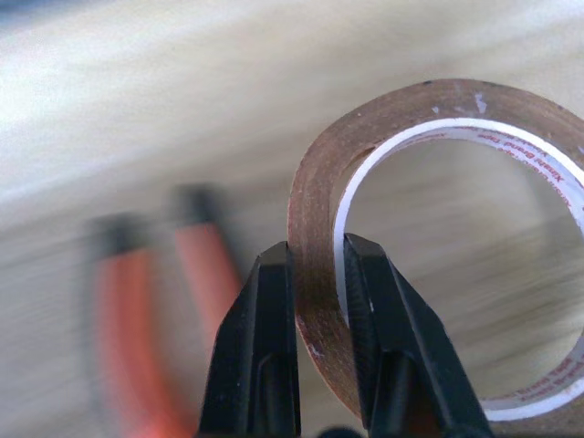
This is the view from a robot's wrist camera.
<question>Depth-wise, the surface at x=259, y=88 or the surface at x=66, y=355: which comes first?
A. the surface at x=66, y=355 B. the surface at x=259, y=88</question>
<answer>A. the surface at x=66, y=355</answer>
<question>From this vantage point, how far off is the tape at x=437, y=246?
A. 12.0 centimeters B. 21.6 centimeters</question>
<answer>A. 12.0 centimeters</answer>
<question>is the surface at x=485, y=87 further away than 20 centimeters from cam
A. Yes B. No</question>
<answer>B. No</answer>
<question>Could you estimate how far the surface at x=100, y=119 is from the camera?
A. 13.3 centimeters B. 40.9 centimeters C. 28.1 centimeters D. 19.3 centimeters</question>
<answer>A. 13.3 centimeters</answer>
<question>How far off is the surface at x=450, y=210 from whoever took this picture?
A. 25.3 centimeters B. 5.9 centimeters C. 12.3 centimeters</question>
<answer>C. 12.3 centimeters</answer>
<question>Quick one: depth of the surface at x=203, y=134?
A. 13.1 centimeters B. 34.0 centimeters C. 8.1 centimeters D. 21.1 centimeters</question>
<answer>A. 13.1 centimeters</answer>
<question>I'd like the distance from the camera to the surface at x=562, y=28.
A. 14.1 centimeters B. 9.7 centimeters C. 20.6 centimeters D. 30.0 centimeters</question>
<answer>A. 14.1 centimeters</answer>
